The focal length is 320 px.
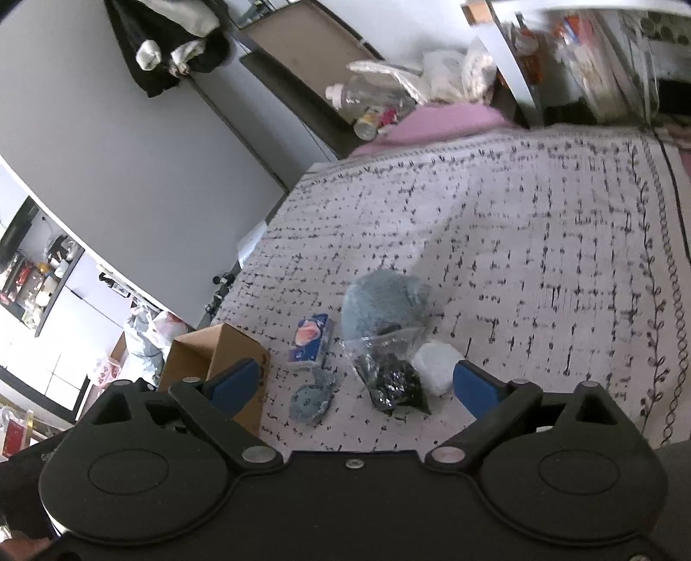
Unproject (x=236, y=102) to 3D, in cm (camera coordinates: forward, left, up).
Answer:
(128.5, 56.5, 86.7)

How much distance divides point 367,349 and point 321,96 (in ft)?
2.210

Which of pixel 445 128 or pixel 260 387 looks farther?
pixel 445 128

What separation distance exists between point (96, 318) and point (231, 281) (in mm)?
1547

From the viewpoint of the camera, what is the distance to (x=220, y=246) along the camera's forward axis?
1.507m

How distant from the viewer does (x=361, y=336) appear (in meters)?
0.305

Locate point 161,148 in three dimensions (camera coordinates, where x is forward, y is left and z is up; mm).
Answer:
(1196, 890, 626)

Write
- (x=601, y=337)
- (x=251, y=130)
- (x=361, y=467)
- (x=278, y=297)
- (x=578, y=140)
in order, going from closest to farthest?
(x=361, y=467) → (x=601, y=337) → (x=578, y=140) → (x=278, y=297) → (x=251, y=130)

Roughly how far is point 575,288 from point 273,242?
0.530 m

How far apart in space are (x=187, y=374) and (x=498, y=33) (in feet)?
2.407

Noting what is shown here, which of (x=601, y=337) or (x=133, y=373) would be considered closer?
(x=601, y=337)

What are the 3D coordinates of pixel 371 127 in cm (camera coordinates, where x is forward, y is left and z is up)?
(74.5, -4.2, 39.5)

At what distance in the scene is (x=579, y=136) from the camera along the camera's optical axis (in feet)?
1.126

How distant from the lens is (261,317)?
1.708ft

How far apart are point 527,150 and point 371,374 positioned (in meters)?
0.370

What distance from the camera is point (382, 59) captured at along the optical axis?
85.7 centimetres

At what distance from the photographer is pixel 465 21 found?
2.059ft

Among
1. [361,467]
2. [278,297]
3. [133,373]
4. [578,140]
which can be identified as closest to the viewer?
[361,467]

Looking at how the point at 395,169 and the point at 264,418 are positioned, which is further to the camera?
the point at 395,169

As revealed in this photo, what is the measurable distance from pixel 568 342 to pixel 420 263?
0.208 meters

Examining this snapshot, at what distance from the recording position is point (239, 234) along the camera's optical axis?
1.583 metres

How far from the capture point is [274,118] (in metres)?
1.305

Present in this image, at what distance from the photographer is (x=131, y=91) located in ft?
3.267
